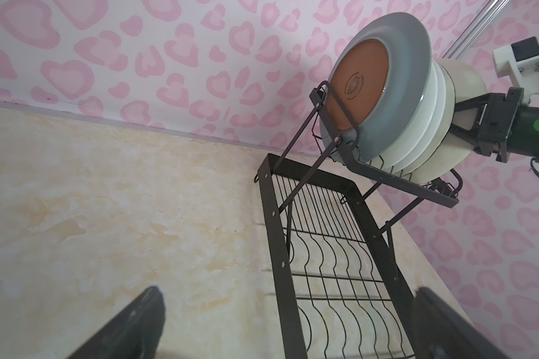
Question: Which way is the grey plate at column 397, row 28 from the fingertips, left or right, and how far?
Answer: right: 15.8 cm

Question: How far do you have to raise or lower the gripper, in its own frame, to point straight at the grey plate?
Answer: up: 7.1 cm

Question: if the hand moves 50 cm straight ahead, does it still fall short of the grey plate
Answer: no

